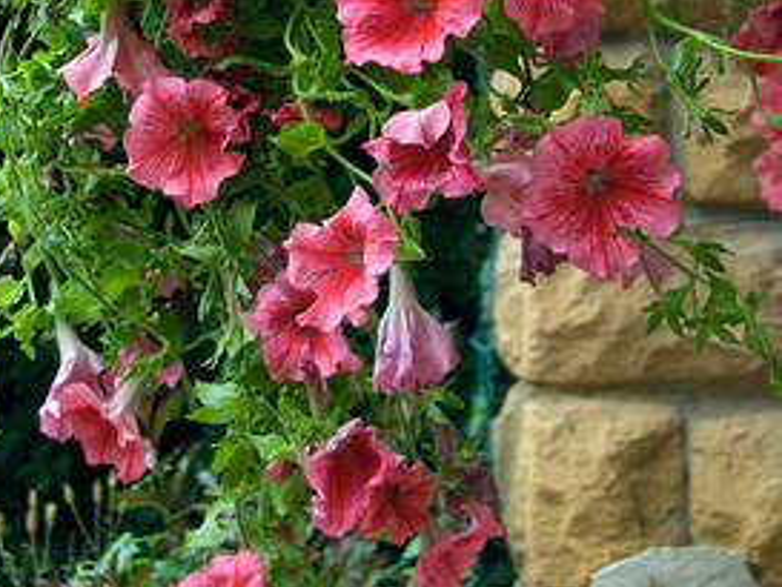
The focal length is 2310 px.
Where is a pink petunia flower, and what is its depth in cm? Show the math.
Location: (600, 193)
Endpoints: (522, 199), (677, 187)
Apparent span = √((677 - 522)² + (199 - 187)²) = 155 px
Physical span ≈ 6.7 cm
Distance = focal length · physical span / apparent span = 2310 · 6.7 / 155 = 99.9 cm
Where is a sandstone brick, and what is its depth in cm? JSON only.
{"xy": [585, 488], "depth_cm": 149.8}
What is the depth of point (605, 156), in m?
0.994
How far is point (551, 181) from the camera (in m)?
0.995
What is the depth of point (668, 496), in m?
1.488
